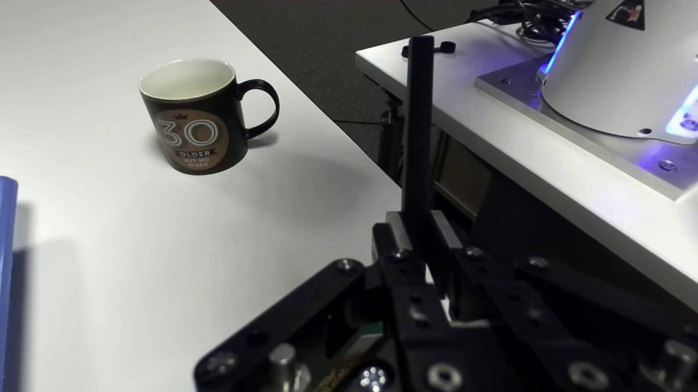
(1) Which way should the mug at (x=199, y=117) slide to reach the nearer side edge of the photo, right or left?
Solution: Left.
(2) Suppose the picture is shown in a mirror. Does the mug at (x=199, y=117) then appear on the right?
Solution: Yes.
